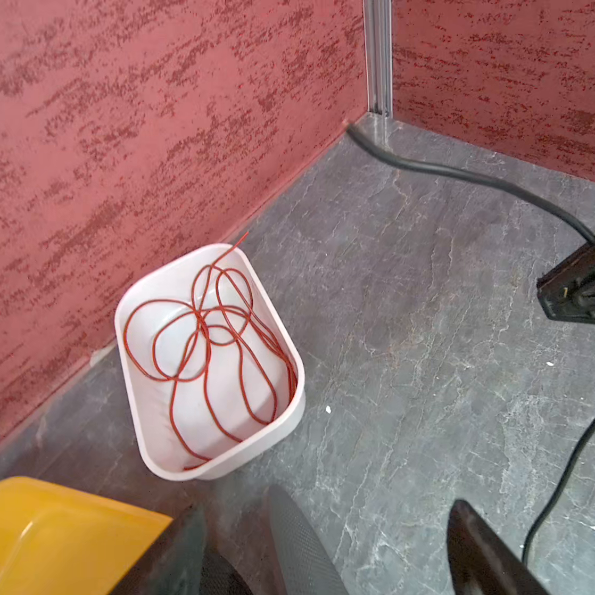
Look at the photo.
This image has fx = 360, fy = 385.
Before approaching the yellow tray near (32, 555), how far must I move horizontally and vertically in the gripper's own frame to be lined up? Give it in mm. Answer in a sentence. It's 283 mm to the left and 265 mm down in the gripper's frame.
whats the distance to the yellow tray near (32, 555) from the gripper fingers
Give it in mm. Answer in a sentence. From the end effector fingertips to the yellow tray near (32, 555) it is 419 mm.
